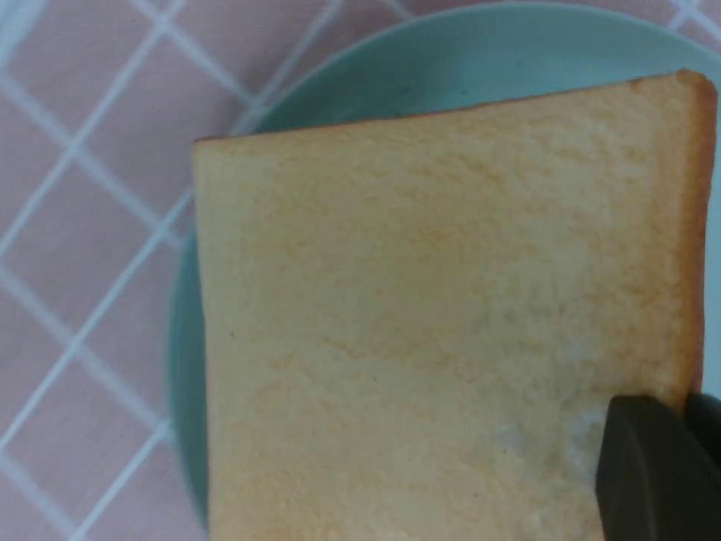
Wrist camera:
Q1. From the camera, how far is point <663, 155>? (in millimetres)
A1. Maybe 98 millimetres.

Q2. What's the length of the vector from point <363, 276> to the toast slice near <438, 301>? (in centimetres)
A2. approx 1.5 centimetres

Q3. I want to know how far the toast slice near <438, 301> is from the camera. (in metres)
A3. Roughly 0.115 metres from the viewpoint.

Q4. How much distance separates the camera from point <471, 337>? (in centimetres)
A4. Roughly 11.3 centimetres from the viewpoint.

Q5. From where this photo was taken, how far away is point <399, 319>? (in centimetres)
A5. Maybe 11.8 centimetres.

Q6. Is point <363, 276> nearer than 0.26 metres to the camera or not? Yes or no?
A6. yes

